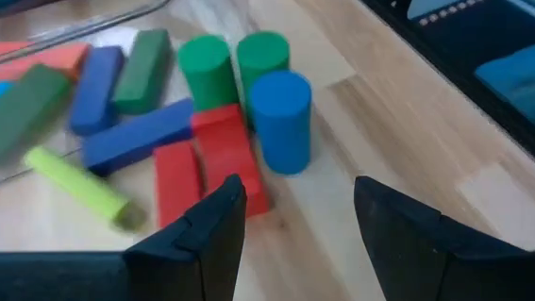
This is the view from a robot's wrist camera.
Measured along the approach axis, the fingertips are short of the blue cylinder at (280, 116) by 39 mm.
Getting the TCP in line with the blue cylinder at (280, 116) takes 6 mm to the left and 17 mm up.
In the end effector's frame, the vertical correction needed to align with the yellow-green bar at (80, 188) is 26 mm down.
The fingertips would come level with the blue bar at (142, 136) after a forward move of 85 mm.
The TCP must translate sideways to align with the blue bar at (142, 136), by 93 mm to the left.
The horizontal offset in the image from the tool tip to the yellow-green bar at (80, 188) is 114 mm to the left.
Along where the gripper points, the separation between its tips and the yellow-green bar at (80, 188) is 48 mm.
